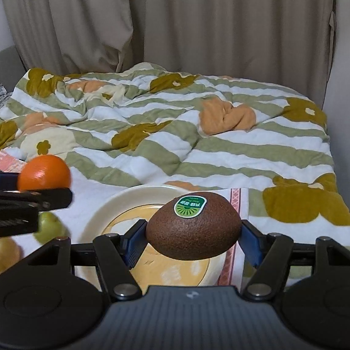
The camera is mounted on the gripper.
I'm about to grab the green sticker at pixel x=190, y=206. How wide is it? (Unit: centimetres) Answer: 1.7
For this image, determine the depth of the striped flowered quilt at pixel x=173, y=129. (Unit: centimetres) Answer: 75.6
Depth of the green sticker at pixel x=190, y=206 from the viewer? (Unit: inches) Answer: 4.9
